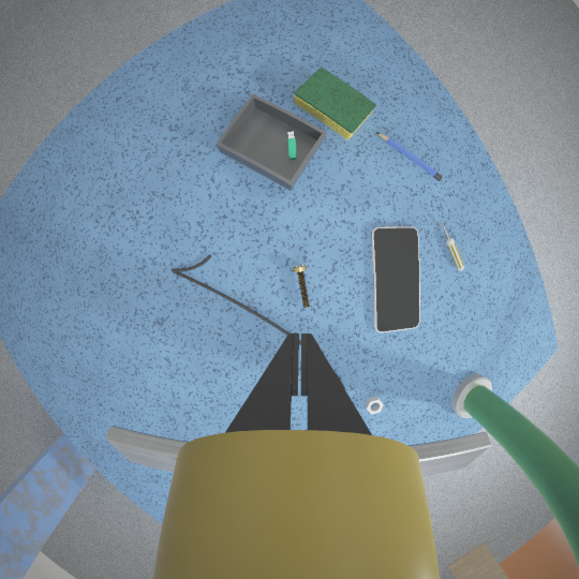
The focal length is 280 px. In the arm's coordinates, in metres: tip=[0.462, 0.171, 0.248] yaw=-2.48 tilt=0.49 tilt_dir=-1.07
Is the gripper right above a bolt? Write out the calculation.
Bolt: pixel (302, 284)
Going straight down, the gripper lands at: (284, 277)
Gap right in the image ≈ 0.025 m
Gap up in the image ≈ -0.009 m
Image right, in the arm's axes = (cos(yaw), sin(yaw)) = (cos(-2.48), sin(-2.48)) = (-0.789, -0.614)
Image up, in the arm's axes = (-sin(yaw), cos(yaw)) = (0.614, -0.789)
Move = gap right × image right + gap up × image up = 0.025 × (-0.789, -0.614) + (-0.009) × (0.614, -0.789) = (-0.025, -0.008) m
Target = tip + move = (0.462, 0.171) + (-0.025, -0.008) = (0.437, 0.163) m
Length of the move = √((-0.025)² + (-0.008)²) = 0.026 m
Lined up (within 0.02 m)? 0.026 ≥ 0.02, so no
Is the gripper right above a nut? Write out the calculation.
Nut: pixel (375, 407)
Going straight down, the gripper lands at: (284, 277)
Gap right in the image ≈ 0.151 m
Gap up in the image ≈ -0.216 m
Image right, in the arm's axes = (cos(yaw), sin(yaw)) = (cos(-2.48), sin(-2.48)) = (-0.789, -0.614)
Image up, in the arm's axes = (-sin(yaw), cos(yaw)) = (0.614, -0.789)
Move = gap right × image right + gap up × image up = 0.151 × (-0.789, -0.614) + (-0.216) × (0.614, -0.789) = (-0.252, 0.078) m
Target = tip + move = (0.462, 0.171) + (-0.252, 0.078) = (0.210, 0.249) m
Length of the move = √((-0.252)² + 0.078²) = 0.264 m
Lined up (within 0.02 m)? 0.264 ≥ 0.02, so no
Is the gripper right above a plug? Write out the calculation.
Plug: pixel (292, 146)
Going straight down, the gripper lands at: (284, 277)
Gap right in the image ≈ 0.006 m
Gap up in the image ≈ 0.184 m
Image right, in the arm's axes = (cos(yaw), sin(yaw)) = (cos(-2.48), sin(-2.48)) = (-0.789, -0.614)
Image up, in the arm's axes = (-sin(yaw), cos(yaw)) = (0.614, -0.789)
Move = gap right × image right + gap up × image up = 0.006 × (-0.789, -0.614) + 0.184 × (0.614, -0.789) = (0.108, -0.149) m
Target = tip + move = (0.462, 0.171) + (0.108, -0.149) = (0.570, 0.022) m
Length of the move = √(0.108² + (-0.149)²) = 0.184 m
Lined up (within 0.02 m)? 0.184 ≥ 0.02, so no
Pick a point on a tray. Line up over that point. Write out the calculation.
Tray: pixel (270, 140)
Going straight down, the gripper lands at: (284, 277)
Gap right in the image ≈ -0.024 m
Gap up in the image ≈ 0.197 m
Image right, in the arm's axes = (cos(yaw), sin(yaw)) = (cos(-2.48), sin(-2.48)) = (-0.789, -0.614)
Image up, in the arm's axes = (-sin(yaw), cos(yaw)) = (0.614, -0.789)
Move = gap right × image right + gap up × image up = -0.024 × (-0.789, -0.614) + 0.197 × (0.614, -0.789) = (0.140, -0.141) m
Target = tip + move = (0.462, 0.171) + (0.140, -0.141) = (0.602, 0.030) m
Length of the move = √(0.140² + (-0.141)²) = 0.199 m
Lined up before moving (within 0.02 m)? 0.199 ≥ 0.02, so no
